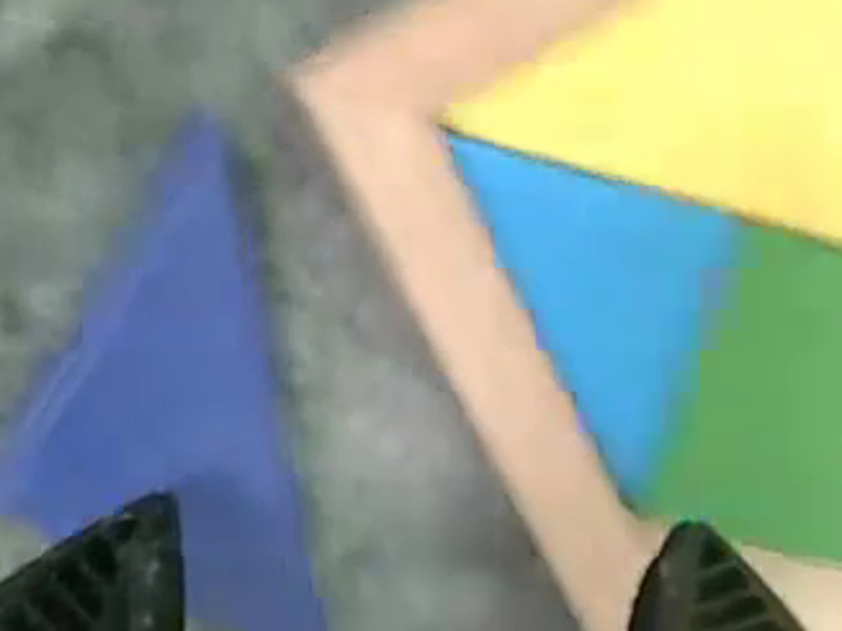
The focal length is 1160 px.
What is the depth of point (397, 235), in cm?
13.0
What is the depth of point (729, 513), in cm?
14.1
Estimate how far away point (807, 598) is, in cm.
15.0
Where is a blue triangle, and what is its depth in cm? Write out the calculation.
Location: (158, 400)
Opposite edges: (2, 441), (275, 389)
Apparent size = sqrt((275 - 2)^2 + (441 - 389)^2) = 278 px
True size: about 3.3 cm
Distance = focal length * true size / apparent size = 1160 * 3.3 / 278 = 13.8 cm
